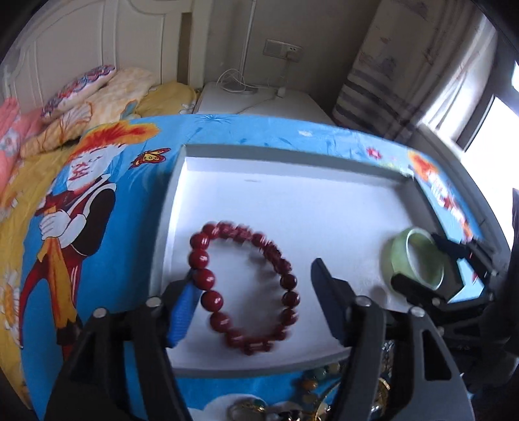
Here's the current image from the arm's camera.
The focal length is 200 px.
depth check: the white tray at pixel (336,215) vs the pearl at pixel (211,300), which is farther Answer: white tray
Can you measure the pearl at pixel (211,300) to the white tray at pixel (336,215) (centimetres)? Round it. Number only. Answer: 14
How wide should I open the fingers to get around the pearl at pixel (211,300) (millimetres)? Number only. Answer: 12
